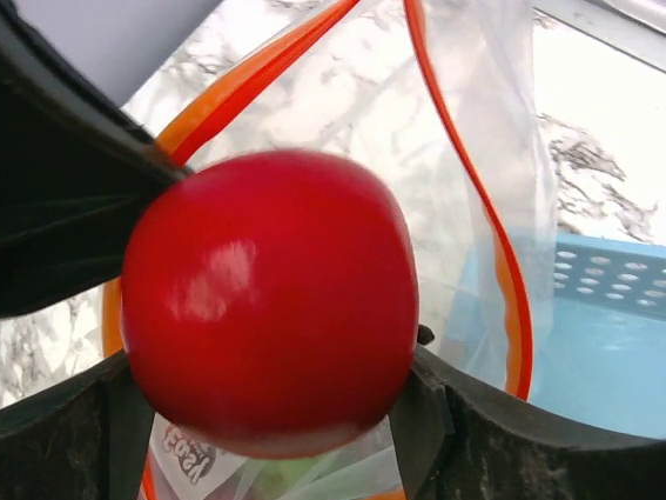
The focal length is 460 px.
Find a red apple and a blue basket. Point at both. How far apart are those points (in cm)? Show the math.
Red apple: at (270, 288), depth ≈ 9.5 cm
Blue basket: at (599, 375), depth ≈ 26.8 cm
Difference across the image ≈ 19.2 cm
Depth difference = 26.8 − 9.5 = 17.3 cm
Straight-line distance = √(difference across the image² + depth difference²) = √(19.2² + 17.3²) = 25.8 cm
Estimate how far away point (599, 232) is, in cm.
29.3
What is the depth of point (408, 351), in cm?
10.6
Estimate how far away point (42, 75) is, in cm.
9.8
